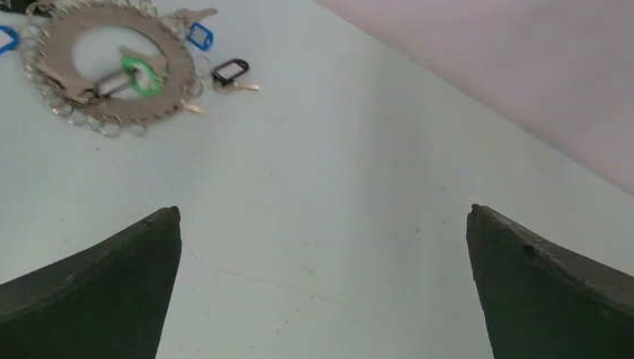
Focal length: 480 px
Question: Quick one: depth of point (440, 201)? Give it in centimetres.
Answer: roughly 59.5cm

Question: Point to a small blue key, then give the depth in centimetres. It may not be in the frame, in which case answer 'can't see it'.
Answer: (201, 37), 51.5cm

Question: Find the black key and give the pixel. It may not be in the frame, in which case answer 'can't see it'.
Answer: (18, 2)

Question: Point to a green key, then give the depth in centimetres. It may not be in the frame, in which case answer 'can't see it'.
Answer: (145, 75), 46.1cm

